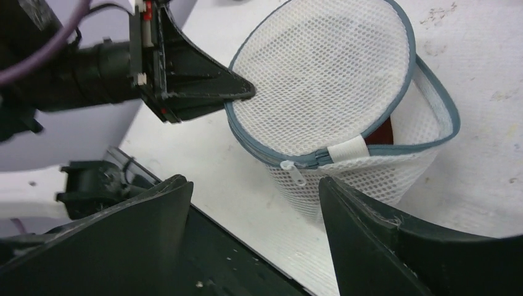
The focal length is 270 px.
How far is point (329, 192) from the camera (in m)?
0.133
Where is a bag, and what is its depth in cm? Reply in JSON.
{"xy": [349, 117], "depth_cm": 18.4}
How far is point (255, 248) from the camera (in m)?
0.344
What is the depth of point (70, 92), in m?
0.246
